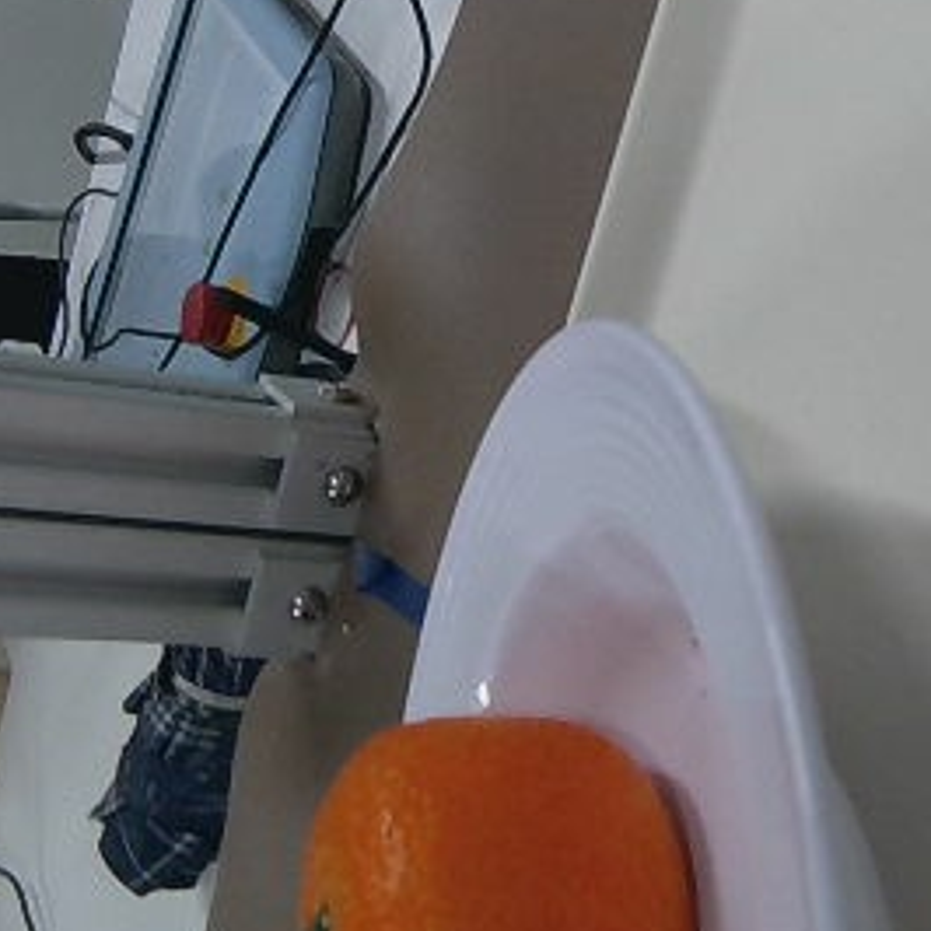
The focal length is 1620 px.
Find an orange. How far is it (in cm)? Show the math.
Location: (498, 894)
Endpoints: (302, 920), (694, 920)
Size in the image = 694 - 302 = 392 px
Real size ≈ 5.1 cm
Depth = focal length * real size / size in the image = 1620 * 5.1 / 392 = 21.1 cm
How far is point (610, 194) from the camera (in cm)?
32.2
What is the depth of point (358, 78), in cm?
62.6
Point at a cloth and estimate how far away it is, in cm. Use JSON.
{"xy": [162, 810], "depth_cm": 67.5}
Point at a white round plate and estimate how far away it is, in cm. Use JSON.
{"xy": [607, 596], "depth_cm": 24.8}
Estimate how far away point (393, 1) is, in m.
0.627
